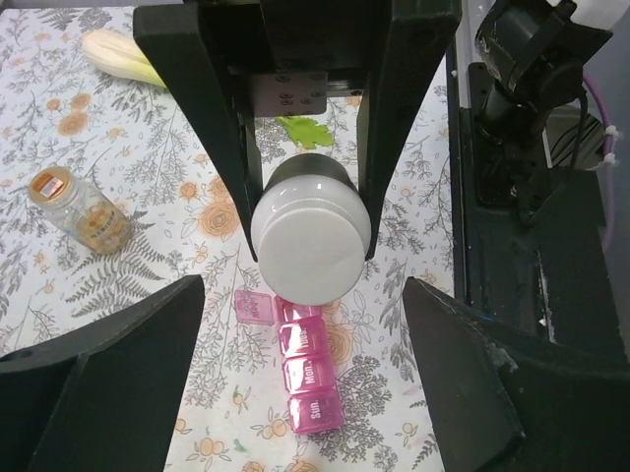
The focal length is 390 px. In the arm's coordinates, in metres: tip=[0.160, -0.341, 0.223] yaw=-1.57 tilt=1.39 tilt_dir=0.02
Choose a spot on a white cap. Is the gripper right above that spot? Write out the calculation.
White cap: pixel (311, 230)
Where the gripper would land: (303, 286)
Gap right in the image ~ 0.005 m
Gap up in the image ~ 0.011 m
Image right, in the arm's axes = (cos(yaw), sin(yaw)) = (cos(-1.57), sin(-1.57)) = (0.001, -1.000)
Image up, in the arm's axes = (-sin(yaw), cos(yaw)) = (1.000, 0.001)
Move = gap right * image right + gap up * image up = 0.005 * (0.001, -1.000) + 0.011 * (1.000, 0.001) = (0.011, -0.005) m
Target = tip + move = (0.160, -0.341) + (0.011, -0.005) = (0.171, -0.346) m
Distance to move = sqrt(0.011**2 + (-0.005)**2) = 0.012 m
Lined up (within 0.02 m)? 0.012 < 0.02, so yes
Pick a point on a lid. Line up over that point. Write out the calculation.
Lid: pixel (51, 184)
Where the gripper would land: (303, 286)
Gap right in the image ~ -0.229 m
Gap up in the image ~ 0.142 m
Image right, in the arm's axes = (cos(yaw), sin(yaw)) = (cos(-1.57), sin(-1.57)) = (0.001, -1.000)
Image up, in the arm's axes = (-sin(yaw), cos(yaw)) = (1.000, 0.001)
Move = gap right * image right + gap up * image up = -0.229 * (0.001, -1.000) + 0.142 * (1.000, 0.001) = (0.142, 0.229) m
Target = tip + move = (0.160, -0.341) + (0.142, 0.229) = (0.302, -0.112) m
Distance to move = sqrt(0.142**2 + 0.229**2) = 0.269 m
Lined up to begin with (within 0.02 m)? 0.269 >= 0.02, so no
